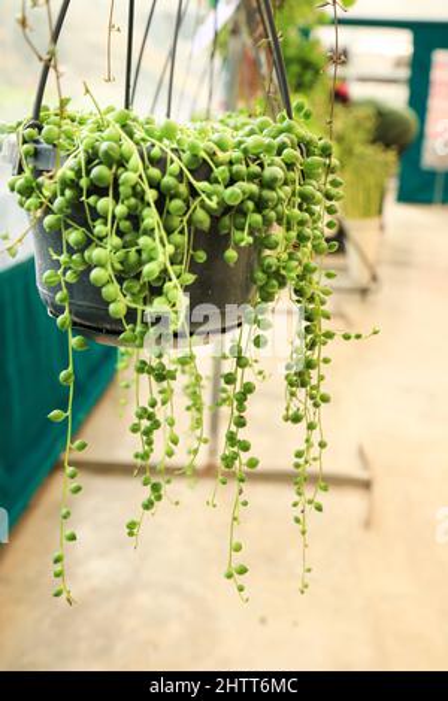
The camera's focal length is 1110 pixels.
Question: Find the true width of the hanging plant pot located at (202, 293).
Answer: Approx. 0.16 meters.

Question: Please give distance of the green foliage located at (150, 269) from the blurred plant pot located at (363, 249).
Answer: Approx. 1.60 meters.

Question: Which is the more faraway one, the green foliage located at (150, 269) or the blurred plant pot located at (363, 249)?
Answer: The blurred plant pot.

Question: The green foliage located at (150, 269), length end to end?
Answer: Approx. 0.33 meters.

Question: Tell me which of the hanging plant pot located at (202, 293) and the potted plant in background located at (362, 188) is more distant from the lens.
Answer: The potted plant in background.

